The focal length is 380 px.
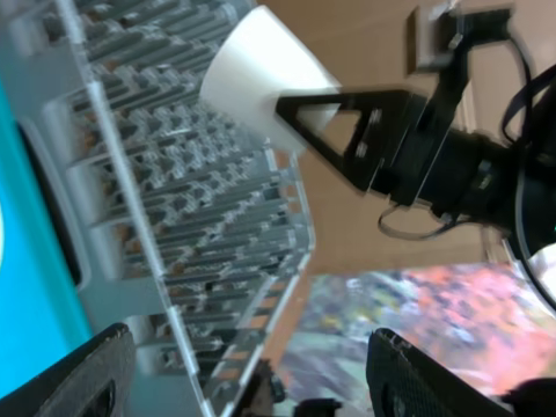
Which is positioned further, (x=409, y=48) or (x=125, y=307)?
(x=125, y=307)

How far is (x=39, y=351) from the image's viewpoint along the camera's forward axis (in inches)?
11.53

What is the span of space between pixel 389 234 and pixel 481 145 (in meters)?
0.753

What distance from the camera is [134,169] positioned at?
0.427m

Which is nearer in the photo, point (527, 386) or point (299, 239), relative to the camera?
point (527, 386)

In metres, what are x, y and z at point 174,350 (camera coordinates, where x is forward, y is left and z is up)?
(0.322, 0.091, -0.124)

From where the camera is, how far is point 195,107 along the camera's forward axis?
1.808ft

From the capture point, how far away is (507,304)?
0.931 m

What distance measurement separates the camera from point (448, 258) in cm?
94.9

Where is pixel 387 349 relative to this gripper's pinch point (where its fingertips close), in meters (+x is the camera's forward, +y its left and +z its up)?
(-0.010, -0.032, 0.003)

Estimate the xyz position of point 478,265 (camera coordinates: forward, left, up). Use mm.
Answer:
(932, -480, -138)

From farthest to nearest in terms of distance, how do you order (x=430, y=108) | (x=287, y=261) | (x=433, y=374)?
(x=287, y=261)
(x=430, y=108)
(x=433, y=374)

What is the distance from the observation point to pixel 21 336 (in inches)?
11.04

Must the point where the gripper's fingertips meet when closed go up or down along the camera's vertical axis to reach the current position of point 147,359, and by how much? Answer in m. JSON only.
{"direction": "down", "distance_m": 0.102}

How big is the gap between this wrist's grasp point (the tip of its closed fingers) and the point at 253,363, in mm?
363

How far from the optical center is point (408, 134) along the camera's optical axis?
222 mm

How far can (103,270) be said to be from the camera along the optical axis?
1.021ft

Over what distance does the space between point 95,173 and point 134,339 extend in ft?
0.492

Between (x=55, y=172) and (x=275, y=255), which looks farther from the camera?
(x=275, y=255)

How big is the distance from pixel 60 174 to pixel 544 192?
1.139ft

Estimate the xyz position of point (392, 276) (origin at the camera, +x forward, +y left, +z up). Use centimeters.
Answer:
(99.7, -29.4, -17.6)

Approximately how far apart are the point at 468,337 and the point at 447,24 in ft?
3.072

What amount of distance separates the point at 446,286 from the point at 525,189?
79.5cm

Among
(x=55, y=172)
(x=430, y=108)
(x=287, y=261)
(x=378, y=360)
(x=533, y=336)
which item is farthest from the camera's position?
(x=533, y=336)

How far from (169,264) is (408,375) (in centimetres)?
40.5

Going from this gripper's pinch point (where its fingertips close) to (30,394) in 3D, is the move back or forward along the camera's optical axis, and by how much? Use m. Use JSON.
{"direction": "back", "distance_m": 0.038}

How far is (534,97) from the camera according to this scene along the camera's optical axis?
0.837ft
